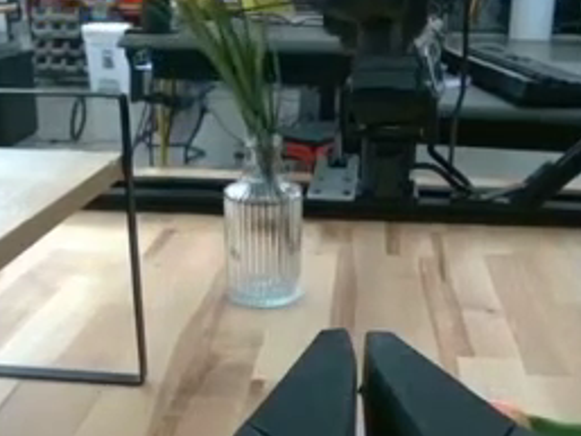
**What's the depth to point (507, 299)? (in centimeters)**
around 60.7 cm

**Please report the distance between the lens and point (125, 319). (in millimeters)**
around 571 mm

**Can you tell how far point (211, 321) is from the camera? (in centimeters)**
around 56.8 cm

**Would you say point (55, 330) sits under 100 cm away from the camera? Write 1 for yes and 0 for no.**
1

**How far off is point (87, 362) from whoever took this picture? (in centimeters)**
around 50.8 cm

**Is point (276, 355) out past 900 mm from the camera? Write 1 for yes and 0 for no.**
0

